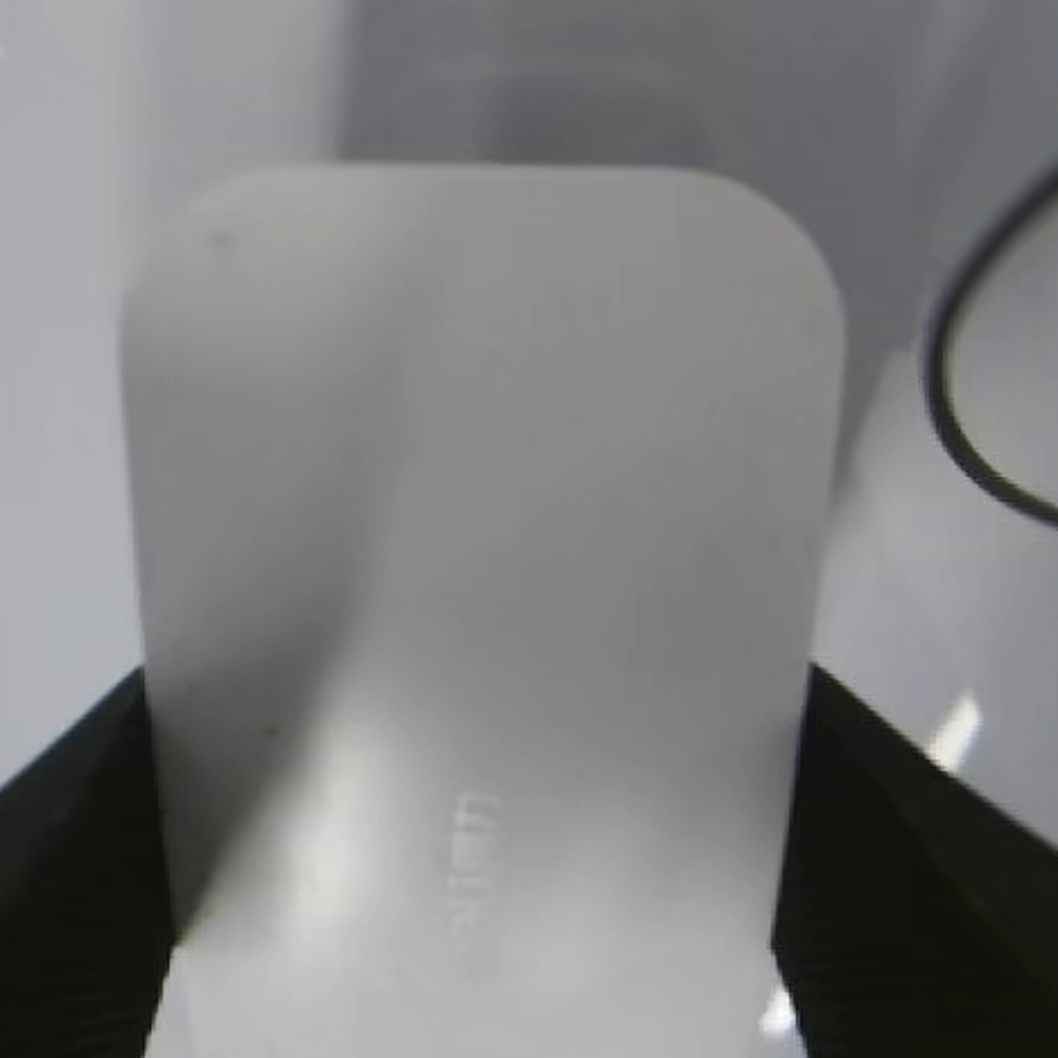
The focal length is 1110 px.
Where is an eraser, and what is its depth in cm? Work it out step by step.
Location: (478, 521)
Edges: (143, 625), (810, 625)
Span in pixels = 810 - 143 = 667 px
Actual span ≈ 6.0 cm
Distance = focal length · actual span / span in pixels = 1110 · 6.0 / 667 = 10.0 cm
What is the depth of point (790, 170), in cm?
15.3
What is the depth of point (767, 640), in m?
0.100
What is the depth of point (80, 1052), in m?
0.086
